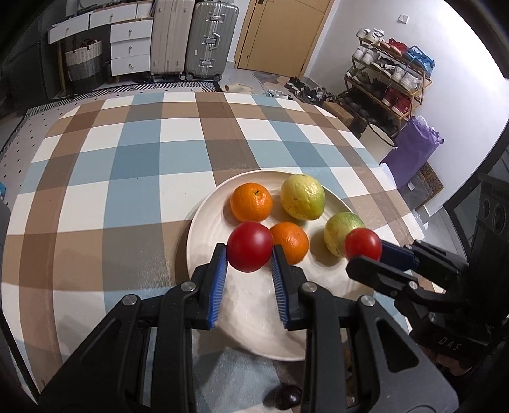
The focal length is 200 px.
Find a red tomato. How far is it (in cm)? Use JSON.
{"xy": [250, 243], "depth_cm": 11.4}
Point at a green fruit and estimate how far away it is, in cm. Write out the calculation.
Location: (303, 195)
Edges: (302, 174), (302, 220)
Span in the image = 220 - 174 = 46 px
Physical span ≈ 5.5 cm
Distance = focal length · physical span / span in the image = 200 · 5.5 / 46 = 23.9 cm
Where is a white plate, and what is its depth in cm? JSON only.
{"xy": [248, 313], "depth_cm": 17.1}
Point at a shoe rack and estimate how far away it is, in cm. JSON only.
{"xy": [405, 116], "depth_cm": 114.4}
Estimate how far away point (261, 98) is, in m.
0.48
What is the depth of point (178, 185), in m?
0.25
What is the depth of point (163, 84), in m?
1.41
